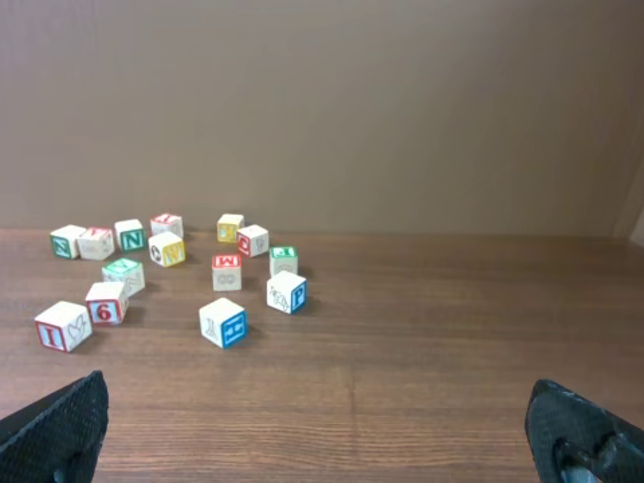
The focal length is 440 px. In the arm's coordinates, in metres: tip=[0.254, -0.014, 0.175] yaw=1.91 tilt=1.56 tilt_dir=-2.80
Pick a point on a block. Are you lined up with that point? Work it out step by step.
Block: pixel (222, 314)
Where the gripper would land, going straight down: below the picture
Error right in the picture ≈ -0.079 m
Error up in the picture ≈ 0.257 m
Picture right, in the arm's axes = (cos(yaw), sin(yaw)) = (cos(1.91), sin(1.91)) = (-0.333, 0.943)
Picture up, in the arm's axes = (-sin(yaw), cos(yaw)) = (-0.943, -0.333)
Move = error right * picture right + error up * picture up = -0.079 * (-0.333, 0.943) + 0.257 * (-0.943, -0.333) = (-0.216, -0.160) m
Target = tip + move = (0.254, -0.014) + (-0.216, -0.160) = (0.038, -0.174) m
Distance to move = sqrt((-0.216)^2 + (-0.160)^2) = 0.269 m
Lined up (within 0.02 m)? 0.269 >= 0.02, so no
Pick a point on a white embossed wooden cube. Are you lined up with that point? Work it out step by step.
White embossed wooden cube: pixel (224, 262)
Where the gripper would land, going straight down: below the picture
Error right in the picture ≈ -0.097 m
Error up in the picture ≈ 0.357 m
Picture right, in the arm's axes = (cos(yaw), sin(yaw)) = (cos(1.91), sin(1.91)) = (-0.333, 0.943)
Picture up, in the arm's axes = (-sin(yaw), cos(yaw)) = (-0.943, -0.333)
Move = error right * picture right + error up * picture up = -0.097 * (-0.333, 0.943) + 0.357 * (-0.943, -0.333) = (-0.304, -0.210) m
Target = tip + move = (0.254, -0.014) + (-0.304, -0.210) = (-0.050, -0.224) m
Distance to move = sqrt((-0.304)^2 + (-0.210)^2) = 0.369 m
Lined up (within 0.02 m)? 0.369 >= 0.02, so no
